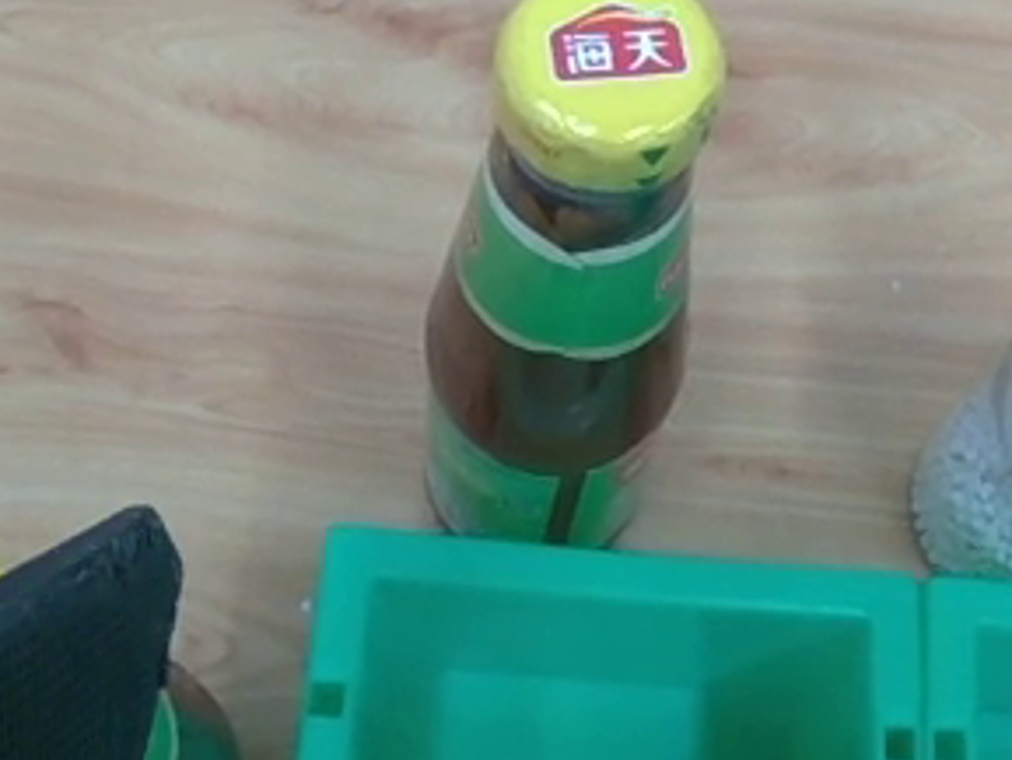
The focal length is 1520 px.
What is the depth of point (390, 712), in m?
0.321
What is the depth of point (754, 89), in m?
0.439
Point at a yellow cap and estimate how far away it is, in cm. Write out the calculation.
Location: (604, 43)
Opposite edges: (498, 77), (723, 77)
Span in the image = 723 − 498 = 225 px
Real span ≈ 3.2 cm
Depth = focal length × real span ÷ span in the image = 1520 × 3.2 ÷ 225 = 21.6 cm
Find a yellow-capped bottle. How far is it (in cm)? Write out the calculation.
Location: (551, 334)
Opposite edges: (457, 236), (683, 267)
Span in the image = √((683 − 457)² + (267 − 236)²) = 228 px
Real span ≈ 3.8 cm
Depth = focal length × real span ÷ span in the image = 1520 × 3.8 ÷ 228 = 25.3 cm
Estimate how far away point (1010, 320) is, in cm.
42.1
